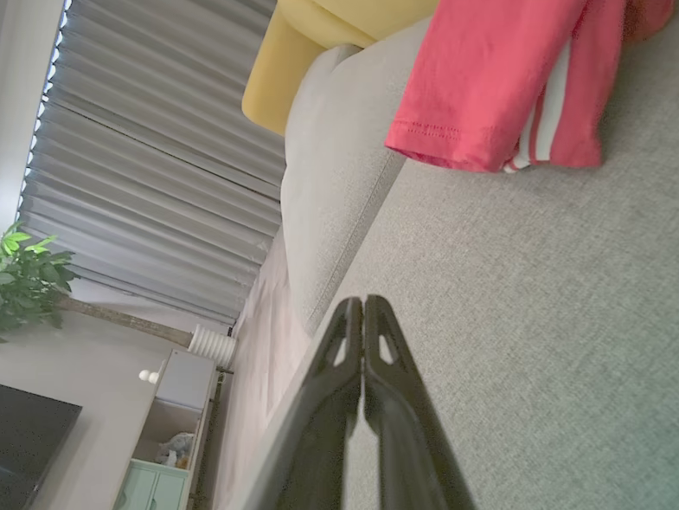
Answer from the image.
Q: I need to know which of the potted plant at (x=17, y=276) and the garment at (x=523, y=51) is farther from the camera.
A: The farther one is the potted plant.
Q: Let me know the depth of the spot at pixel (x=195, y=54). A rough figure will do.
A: I'd estimate 337 centimetres.
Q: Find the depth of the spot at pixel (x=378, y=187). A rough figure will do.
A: About 60 centimetres.
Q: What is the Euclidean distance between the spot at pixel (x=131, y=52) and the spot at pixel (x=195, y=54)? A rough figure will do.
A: Estimated: 46 centimetres.
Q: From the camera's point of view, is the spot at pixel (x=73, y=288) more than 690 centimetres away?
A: no
